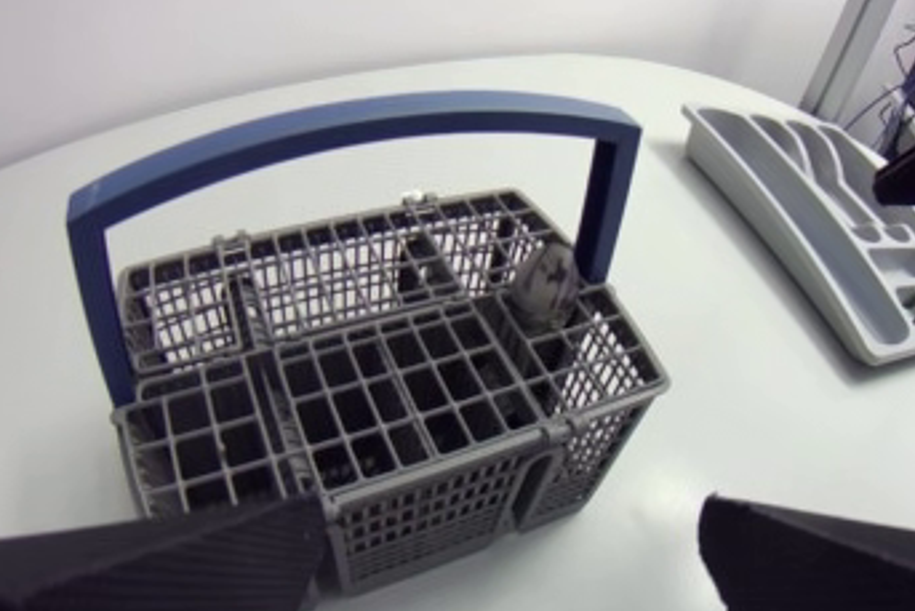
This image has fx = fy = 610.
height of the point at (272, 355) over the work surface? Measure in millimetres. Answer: 121 millimeters.
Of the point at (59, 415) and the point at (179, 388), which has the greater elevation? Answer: The point at (179, 388).
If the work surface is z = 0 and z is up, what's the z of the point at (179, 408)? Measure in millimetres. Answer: 119 millimeters.
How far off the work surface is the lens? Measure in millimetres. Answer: 306 millimeters.
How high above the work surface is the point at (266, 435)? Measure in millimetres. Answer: 118 millimeters.
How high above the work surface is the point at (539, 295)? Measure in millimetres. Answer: 128 millimeters.
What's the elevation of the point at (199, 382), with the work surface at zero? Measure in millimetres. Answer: 119 millimeters.
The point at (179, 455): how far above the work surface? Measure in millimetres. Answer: 117 millimeters.
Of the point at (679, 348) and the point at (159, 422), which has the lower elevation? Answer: The point at (679, 348).
